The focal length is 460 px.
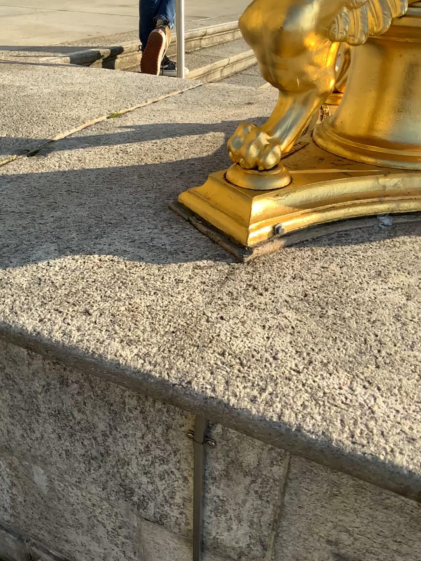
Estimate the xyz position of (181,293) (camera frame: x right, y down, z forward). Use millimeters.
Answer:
(-37, 26, 625)

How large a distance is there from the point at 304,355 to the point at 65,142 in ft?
2.68

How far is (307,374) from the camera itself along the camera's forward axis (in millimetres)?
508

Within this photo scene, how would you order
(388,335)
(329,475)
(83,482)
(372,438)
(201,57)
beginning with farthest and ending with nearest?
(201,57)
(83,482)
(329,475)
(388,335)
(372,438)

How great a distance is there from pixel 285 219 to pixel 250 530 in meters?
0.54

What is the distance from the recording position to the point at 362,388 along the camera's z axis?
491 millimetres

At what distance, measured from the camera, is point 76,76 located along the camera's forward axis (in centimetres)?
172

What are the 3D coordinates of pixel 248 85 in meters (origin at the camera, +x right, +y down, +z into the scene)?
(0.14, -0.68, 1.66)

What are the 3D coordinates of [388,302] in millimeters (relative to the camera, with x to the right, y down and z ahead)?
(237, 37, 616)

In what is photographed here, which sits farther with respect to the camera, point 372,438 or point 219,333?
point 219,333

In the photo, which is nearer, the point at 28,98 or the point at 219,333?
the point at 219,333

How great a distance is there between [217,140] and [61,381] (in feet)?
2.17

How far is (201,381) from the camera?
50 centimetres

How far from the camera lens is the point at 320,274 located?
670 mm

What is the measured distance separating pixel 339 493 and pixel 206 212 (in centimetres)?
46

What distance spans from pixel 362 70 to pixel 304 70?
0.21 meters

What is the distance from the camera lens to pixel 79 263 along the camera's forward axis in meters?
0.68

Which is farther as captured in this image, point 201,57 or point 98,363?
point 201,57

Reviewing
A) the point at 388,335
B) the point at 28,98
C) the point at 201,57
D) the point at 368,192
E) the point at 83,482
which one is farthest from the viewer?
the point at 201,57

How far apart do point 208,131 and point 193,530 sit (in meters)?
0.90

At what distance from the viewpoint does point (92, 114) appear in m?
1.28

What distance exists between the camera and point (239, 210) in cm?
73

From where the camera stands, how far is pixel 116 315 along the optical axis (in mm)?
587
